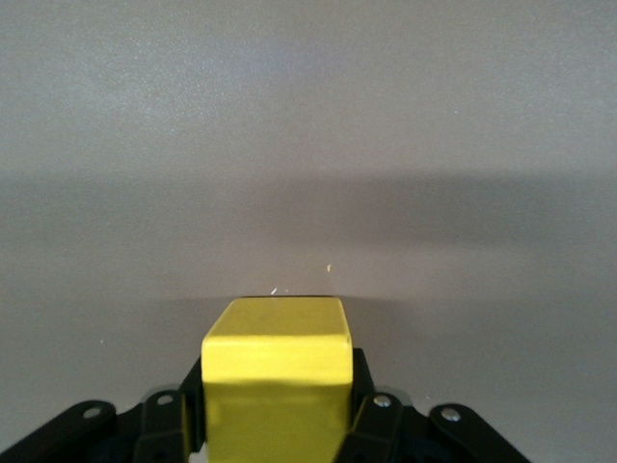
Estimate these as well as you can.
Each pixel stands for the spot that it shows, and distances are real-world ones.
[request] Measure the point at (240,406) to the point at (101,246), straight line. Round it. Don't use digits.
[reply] ten centimetres
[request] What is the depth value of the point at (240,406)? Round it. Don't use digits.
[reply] twelve centimetres
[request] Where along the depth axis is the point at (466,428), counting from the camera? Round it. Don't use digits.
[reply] ten centimetres
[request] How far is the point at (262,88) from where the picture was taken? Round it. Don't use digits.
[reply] fifteen centimetres
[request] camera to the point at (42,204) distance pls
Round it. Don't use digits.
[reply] seventeen centimetres
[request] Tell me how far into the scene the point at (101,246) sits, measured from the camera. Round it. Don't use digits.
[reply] seventeen centimetres
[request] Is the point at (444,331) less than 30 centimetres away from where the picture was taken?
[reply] yes
